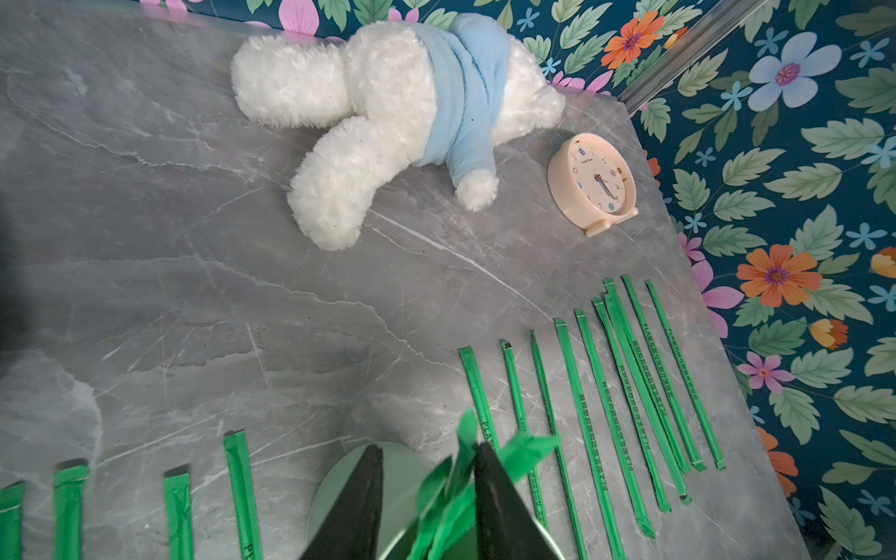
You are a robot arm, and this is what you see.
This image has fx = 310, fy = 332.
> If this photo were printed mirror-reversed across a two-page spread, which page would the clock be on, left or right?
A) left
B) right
A
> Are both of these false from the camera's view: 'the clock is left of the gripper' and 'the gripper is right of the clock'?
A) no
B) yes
B
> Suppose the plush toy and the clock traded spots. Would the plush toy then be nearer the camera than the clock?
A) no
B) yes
A
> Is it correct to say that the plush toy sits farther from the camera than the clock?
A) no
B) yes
A
